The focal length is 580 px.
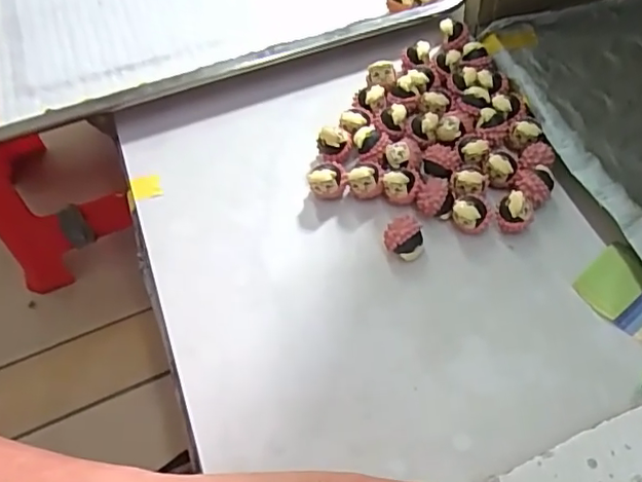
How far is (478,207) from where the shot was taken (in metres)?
0.286

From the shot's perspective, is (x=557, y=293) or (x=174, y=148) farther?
(x=174, y=148)

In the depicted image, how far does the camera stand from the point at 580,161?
0.964 feet

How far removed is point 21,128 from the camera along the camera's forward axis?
14.41 inches

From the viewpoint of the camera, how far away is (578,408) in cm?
23.5

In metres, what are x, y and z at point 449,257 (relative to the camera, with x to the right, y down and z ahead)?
(0.066, 0.008, 0.293)

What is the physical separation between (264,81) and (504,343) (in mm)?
229

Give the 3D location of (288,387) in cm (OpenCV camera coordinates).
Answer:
(-1.4, 6.6, 26.5)

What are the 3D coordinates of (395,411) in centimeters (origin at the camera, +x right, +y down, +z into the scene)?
(3.3, 7.4, 25.0)

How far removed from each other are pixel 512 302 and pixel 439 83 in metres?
0.152

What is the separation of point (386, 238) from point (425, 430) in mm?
94

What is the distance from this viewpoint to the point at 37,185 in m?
1.739

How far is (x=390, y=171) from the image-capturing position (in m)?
0.314

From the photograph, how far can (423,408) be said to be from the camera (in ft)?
0.819

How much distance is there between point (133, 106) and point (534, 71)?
9.66 inches

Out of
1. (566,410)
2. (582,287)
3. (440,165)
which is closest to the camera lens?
(566,410)

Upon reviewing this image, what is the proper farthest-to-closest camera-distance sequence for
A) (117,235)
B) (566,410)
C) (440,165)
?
(117,235) > (440,165) > (566,410)

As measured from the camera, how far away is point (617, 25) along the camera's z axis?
0.363m

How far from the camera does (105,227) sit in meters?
1.326

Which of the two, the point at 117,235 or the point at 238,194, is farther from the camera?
the point at 117,235

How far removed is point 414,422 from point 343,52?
0.809 ft

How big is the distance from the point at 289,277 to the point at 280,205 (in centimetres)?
4.7

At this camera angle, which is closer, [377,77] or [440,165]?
[440,165]
